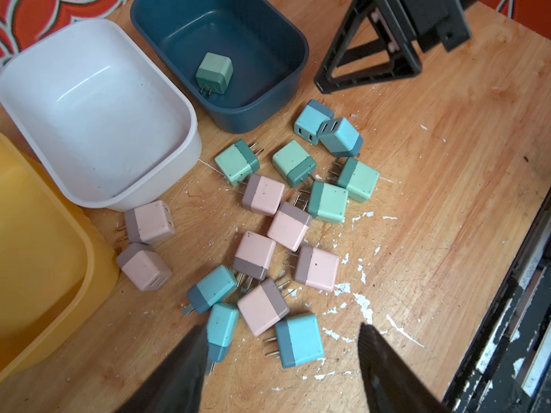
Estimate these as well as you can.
- Could a parallel gripper set to 20 millimetres close around the mint green plug at (359, 178)? Reply YES or NO.
- NO.
- What's the distance from my viewpoint to the mint green plug at (359, 178) (millimeters)? No need to be exact.
- 297 millimetres.
